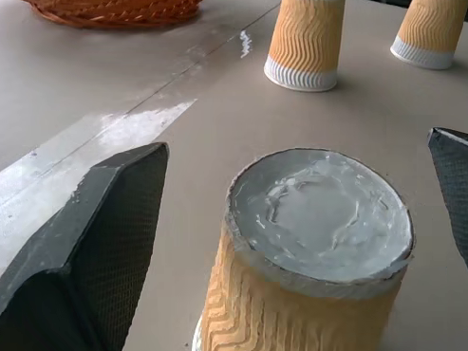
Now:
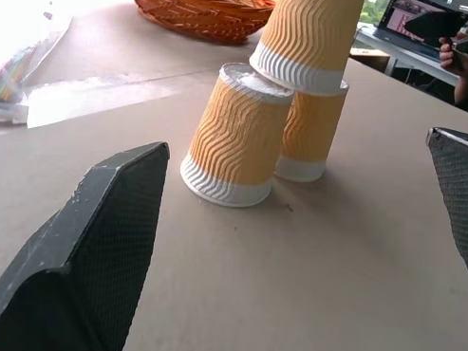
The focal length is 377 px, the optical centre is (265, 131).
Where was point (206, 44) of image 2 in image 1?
[146, 34]
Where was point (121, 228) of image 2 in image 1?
on the gripper
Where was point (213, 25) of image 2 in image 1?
[147, 6]
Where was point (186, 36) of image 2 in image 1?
[114, 32]
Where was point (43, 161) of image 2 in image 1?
out of view
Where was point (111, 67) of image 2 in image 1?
[9, 146]
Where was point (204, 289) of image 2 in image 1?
out of view
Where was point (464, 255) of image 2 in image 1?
on the gripper
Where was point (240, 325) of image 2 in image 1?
out of view
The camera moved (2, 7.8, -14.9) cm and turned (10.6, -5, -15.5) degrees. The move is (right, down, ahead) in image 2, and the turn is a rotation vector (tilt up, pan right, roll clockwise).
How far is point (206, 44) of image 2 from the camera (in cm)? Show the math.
Match in image 1: (146, 34)
Lens distortion: small
With the camera's turn undone = (146, 34) rotated by (-10.6, 5, 15.5) degrees = (204, 84)
Disparity in y = 84 - 44 = 40 px
Pixels from centre = 84 - 131 = -47 px
Depth = (focal length * move down - pixels from centre * move ahead) / disparity = (377 * 7.8 - (-47) * (-14.9)) / 40 = (2940.6 - 700.3) / 40 = 2240.3 / 40 = 56.0 cm
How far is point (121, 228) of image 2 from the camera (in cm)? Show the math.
Match in image 1: it moves with the camera, so can't triangulate
Estimated depth: about 7.1 cm
